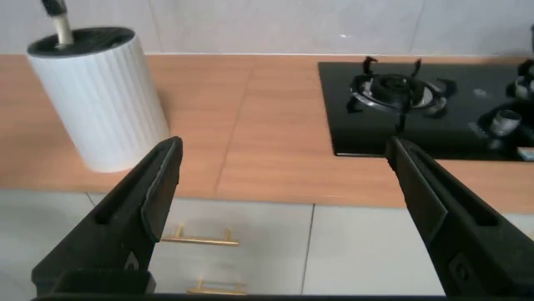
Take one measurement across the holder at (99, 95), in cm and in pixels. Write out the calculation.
True span ~ 14.2 cm
Endpoints: (60, 117), (148, 69)
Apparent span = sqrt((148 - 60)**2 + (117 - 69)**2) = 100 px
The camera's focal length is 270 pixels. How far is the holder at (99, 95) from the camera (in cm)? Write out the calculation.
Distance = focal length * true span / apparent span = 270 * 14.2 / 100 = 38.3 cm
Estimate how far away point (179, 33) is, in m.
0.86
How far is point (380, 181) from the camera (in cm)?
41.4
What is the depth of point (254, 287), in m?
0.64
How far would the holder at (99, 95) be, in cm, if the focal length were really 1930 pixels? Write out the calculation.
Distance = focal length * true span / apparent span = 1930 * 14.2 / 100 = 274.1 cm
